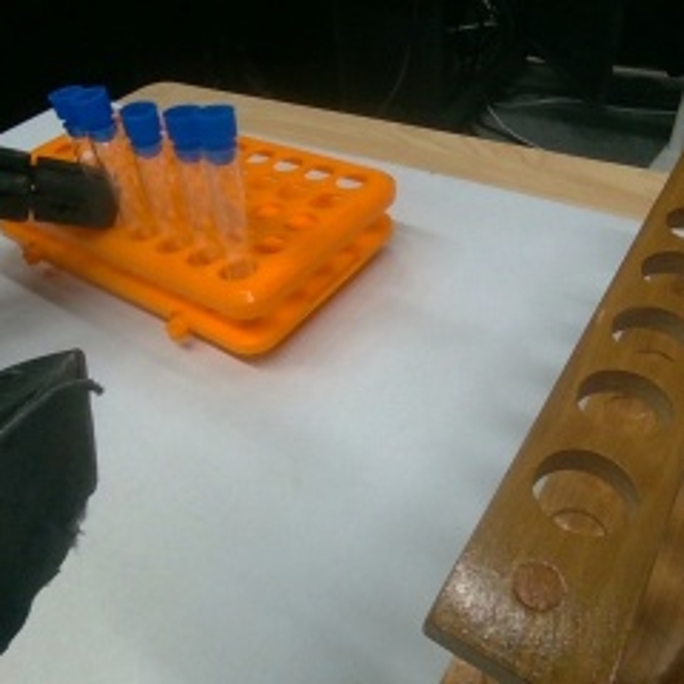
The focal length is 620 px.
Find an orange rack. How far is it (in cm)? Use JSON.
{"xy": [320, 226], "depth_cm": 30.1}
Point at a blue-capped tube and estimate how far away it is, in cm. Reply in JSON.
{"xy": [215, 118], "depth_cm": 23.3}
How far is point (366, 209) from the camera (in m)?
0.316
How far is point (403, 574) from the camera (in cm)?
21.9
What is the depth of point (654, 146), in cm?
165.1
